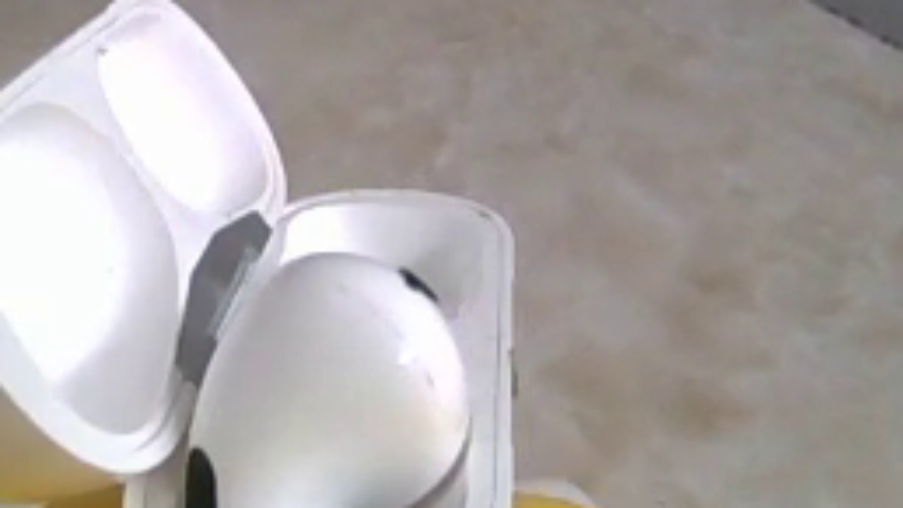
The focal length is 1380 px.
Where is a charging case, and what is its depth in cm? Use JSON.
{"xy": [36, 282], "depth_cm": 7.7}
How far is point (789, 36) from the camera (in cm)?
67.3
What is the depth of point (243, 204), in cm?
10.8
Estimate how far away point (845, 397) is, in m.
0.459
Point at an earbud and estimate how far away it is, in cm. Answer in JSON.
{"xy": [334, 401], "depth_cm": 7.3}
